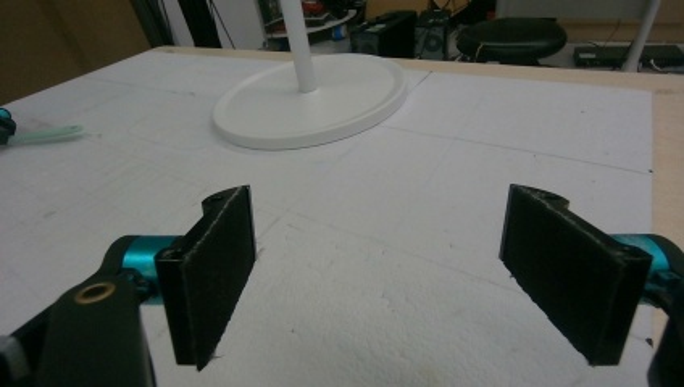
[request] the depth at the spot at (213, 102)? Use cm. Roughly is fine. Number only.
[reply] 42
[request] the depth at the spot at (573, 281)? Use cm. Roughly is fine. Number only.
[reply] 8
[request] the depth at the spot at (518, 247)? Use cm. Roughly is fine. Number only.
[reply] 10
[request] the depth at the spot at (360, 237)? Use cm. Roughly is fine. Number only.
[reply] 21
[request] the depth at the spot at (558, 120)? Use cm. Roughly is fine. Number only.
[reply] 28
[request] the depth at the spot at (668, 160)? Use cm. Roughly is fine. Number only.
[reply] 22
